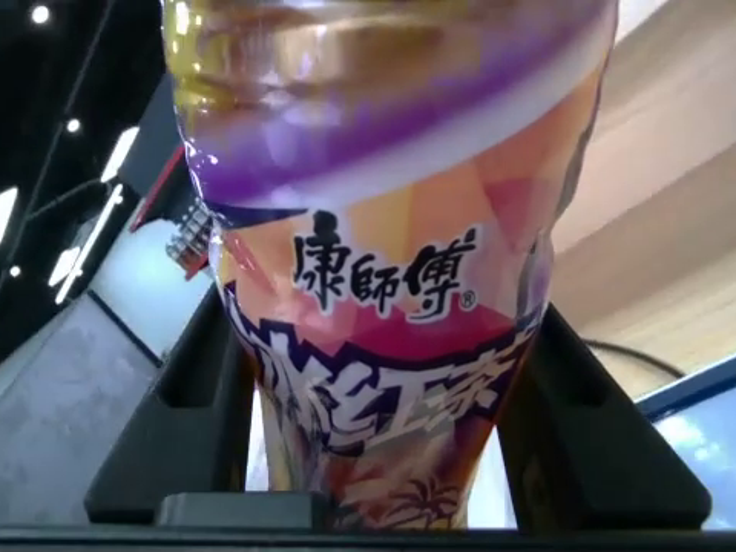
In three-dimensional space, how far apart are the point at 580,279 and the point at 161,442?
486 mm
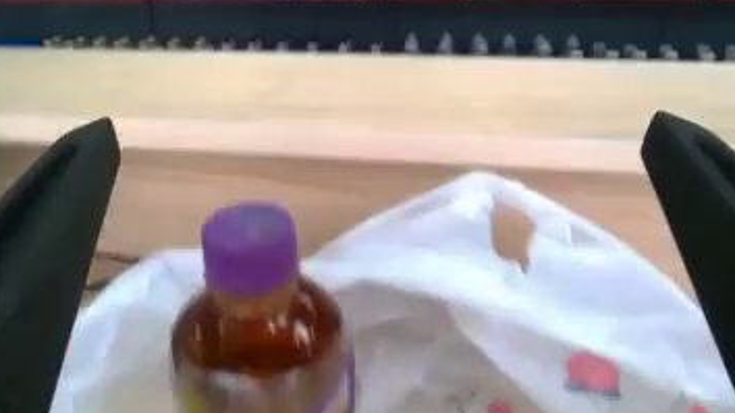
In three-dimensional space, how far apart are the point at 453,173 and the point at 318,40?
1500 mm
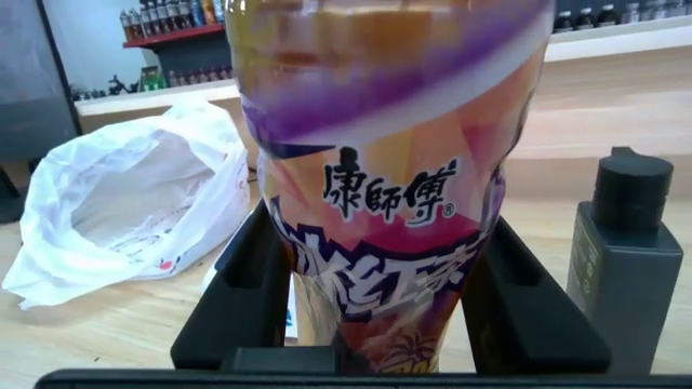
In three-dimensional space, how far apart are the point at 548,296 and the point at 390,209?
42 mm
